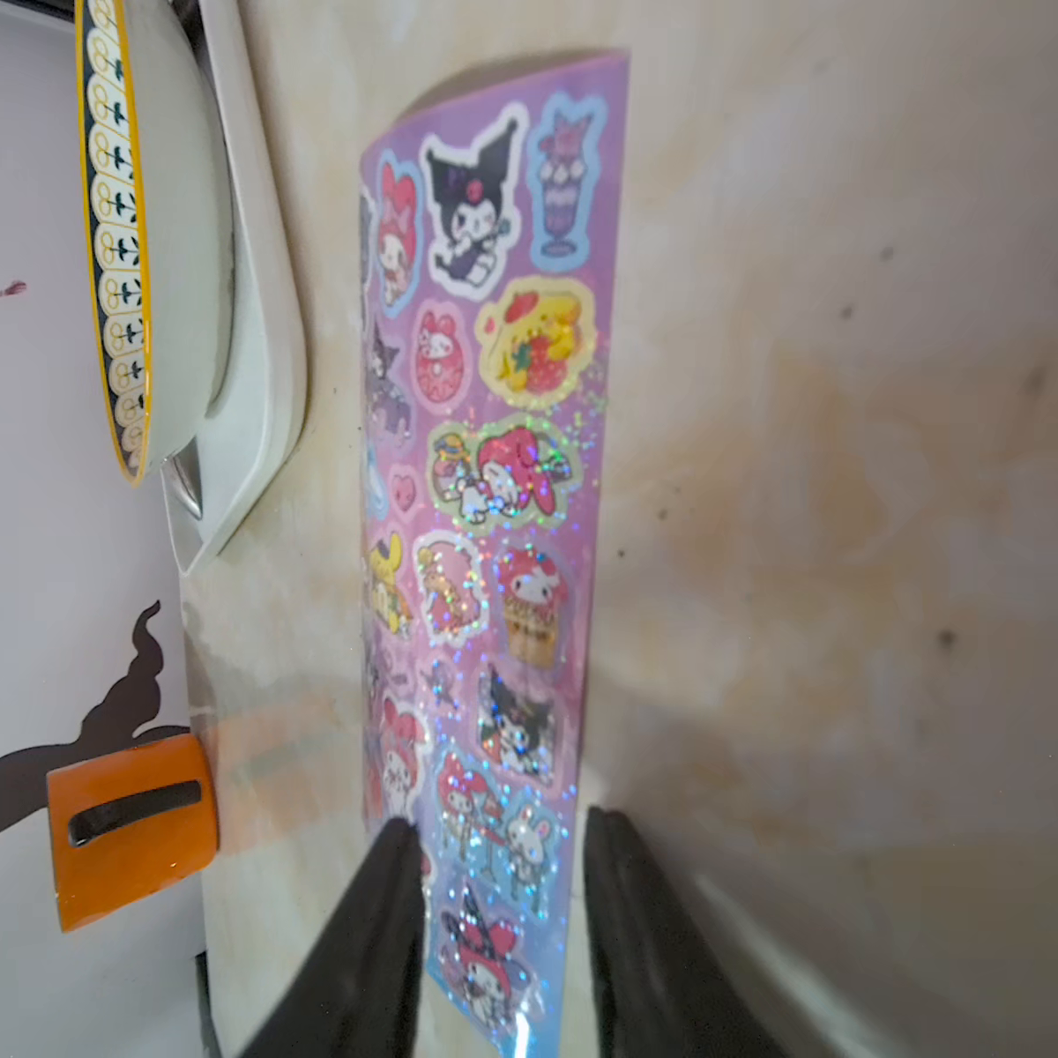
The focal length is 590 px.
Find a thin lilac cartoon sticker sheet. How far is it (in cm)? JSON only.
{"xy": [494, 174], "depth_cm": 9.6}
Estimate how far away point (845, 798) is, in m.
0.06
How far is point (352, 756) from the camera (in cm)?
18.2
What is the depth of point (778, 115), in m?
0.06
